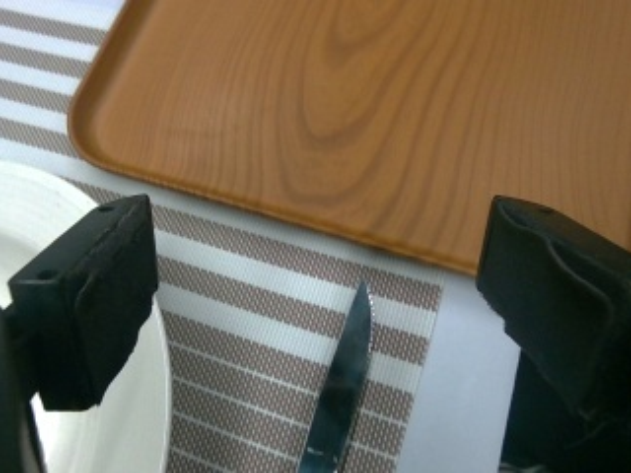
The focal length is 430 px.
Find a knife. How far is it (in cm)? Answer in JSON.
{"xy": [344, 385], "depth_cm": 16.9}
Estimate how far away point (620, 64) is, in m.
0.20
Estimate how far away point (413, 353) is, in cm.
17.2
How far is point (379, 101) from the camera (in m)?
0.21
